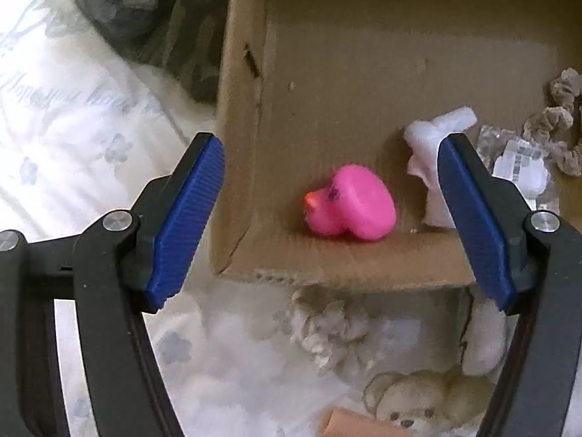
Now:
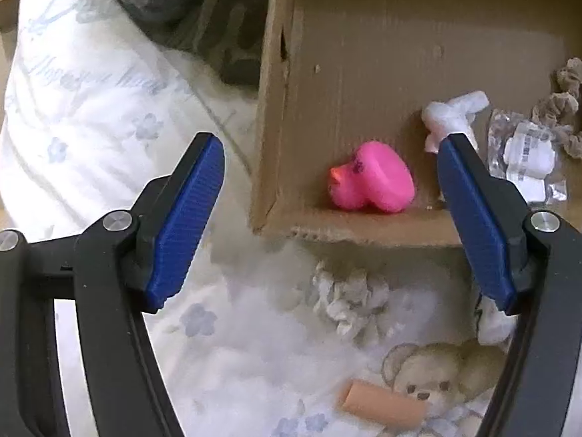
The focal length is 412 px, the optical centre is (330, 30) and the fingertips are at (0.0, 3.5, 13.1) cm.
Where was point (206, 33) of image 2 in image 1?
[175, 48]
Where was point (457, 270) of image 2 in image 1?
[442, 298]
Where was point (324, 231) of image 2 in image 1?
[299, 260]
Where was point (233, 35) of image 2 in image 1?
[203, 51]
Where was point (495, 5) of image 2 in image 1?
[484, 13]
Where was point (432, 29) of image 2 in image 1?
[416, 41]
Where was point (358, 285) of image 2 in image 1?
[335, 319]
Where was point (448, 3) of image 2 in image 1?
[434, 12]
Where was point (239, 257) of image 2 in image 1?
[213, 286]
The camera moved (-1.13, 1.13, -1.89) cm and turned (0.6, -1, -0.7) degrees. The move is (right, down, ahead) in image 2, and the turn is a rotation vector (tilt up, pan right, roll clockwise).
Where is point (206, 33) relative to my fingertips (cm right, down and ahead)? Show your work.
Same point in image 1: (175, 48)
Lens distortion: too large to triangulate
Estimated depth ≈ 27.2 cm
Right of the camera ≈ -8.5 cm
Down from the camera ≈ 0.2 cm
Offset = (right, down, depth) - fingertips = (-8.5, 0.2, 27.2) - (0.0, 3.5, 13.1) = (-8.5, -3.3, 14.1) cm
Between the fingers? no
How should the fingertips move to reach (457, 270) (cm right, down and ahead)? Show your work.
Same point in image 1: (442, 298)
Lens distortion: too large to triangulate
Estimated depth ≈ 21.8 cm
Right of the camera ≈ 7.9 cm
Down from the camera ≈ 15.1 cm
Offset = (right, down, depth) - fingertips = (7.9, 15.1, 21.8) - (0.0, 3.5, 13.1) = (7.9, 11.6, 8.7) cm
Between the fingers? no
